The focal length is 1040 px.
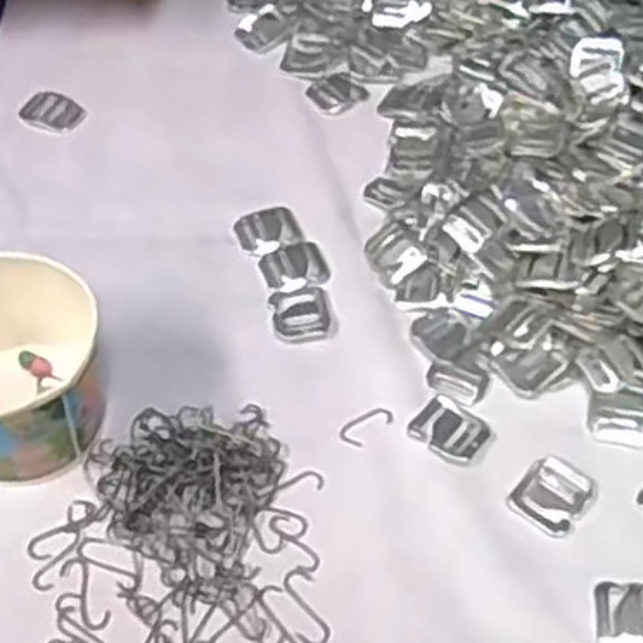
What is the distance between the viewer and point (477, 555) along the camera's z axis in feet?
1.580

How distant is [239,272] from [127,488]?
0.145 meters

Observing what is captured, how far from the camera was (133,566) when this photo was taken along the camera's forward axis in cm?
47.7

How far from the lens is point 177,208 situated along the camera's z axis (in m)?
0.616

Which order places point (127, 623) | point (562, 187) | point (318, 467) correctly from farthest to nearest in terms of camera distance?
point (562, 187) → point (318, 467) → point (127, 623)

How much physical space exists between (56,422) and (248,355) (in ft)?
0.383

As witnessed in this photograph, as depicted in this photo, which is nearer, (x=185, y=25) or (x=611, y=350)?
(x=611, y=350)

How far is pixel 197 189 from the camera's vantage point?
24.63 inches

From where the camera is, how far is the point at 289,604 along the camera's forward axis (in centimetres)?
47.0

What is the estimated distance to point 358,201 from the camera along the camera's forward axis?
2.021 ft

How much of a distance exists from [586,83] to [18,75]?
1.194 ft

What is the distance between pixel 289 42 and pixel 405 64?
0.079m

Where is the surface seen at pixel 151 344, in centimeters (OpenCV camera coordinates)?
(-9.0, 1.2, 55.0)

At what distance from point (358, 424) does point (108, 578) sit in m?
0.143

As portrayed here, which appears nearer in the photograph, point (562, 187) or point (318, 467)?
point (318, 467)

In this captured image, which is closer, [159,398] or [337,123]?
[159,398]

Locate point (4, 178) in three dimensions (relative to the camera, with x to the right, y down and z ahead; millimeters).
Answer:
(-192, -86, 624)

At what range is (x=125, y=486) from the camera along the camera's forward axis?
50.1 cm

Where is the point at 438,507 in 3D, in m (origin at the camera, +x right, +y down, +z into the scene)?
(0.055, 0.088, 0.496)

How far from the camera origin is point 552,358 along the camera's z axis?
0.541m

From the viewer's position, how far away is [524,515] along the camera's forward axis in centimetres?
49.5

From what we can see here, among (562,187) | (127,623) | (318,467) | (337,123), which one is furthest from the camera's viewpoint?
(337,123)

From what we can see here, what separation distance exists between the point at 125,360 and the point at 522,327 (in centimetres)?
21.0
